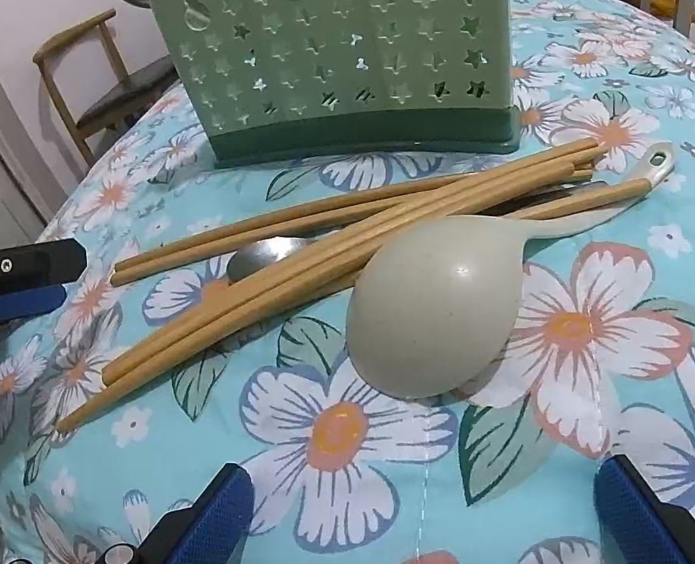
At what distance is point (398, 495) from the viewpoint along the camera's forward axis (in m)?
0.101

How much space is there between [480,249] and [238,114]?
6.95 inches

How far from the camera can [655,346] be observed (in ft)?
0.344

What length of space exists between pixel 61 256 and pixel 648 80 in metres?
0.353

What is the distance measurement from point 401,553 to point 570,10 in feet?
1.691

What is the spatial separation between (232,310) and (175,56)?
16.6 centimetres

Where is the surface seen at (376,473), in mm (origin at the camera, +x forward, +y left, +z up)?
(106, -7, -51)

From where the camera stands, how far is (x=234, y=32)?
19.2 centimetres

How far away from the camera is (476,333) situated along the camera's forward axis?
0.366 ft

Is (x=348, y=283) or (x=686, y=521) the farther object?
(x=348, y=283)

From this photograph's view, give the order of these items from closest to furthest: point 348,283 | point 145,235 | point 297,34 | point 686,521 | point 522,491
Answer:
point 686,521 < point 522,491 < point 348,283 < point 297,34 < point 145,235

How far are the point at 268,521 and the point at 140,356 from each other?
81 mm

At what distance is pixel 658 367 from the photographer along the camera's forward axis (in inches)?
3.96

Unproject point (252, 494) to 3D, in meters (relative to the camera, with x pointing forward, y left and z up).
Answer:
(0.108, 0.029, -0.058)

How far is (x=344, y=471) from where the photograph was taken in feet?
0.357

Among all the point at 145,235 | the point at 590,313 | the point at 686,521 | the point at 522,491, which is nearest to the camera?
the point at 686,521

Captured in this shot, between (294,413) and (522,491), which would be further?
(294,413)

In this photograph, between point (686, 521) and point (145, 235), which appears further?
point (145, 235)

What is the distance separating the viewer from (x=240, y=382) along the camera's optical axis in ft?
0.457

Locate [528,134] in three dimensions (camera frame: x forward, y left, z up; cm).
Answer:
(20.5, -9.2, 8.2)

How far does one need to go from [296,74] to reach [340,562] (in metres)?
0.214

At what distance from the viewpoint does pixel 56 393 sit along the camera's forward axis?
0.536ft

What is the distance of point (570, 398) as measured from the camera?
0.343 ft
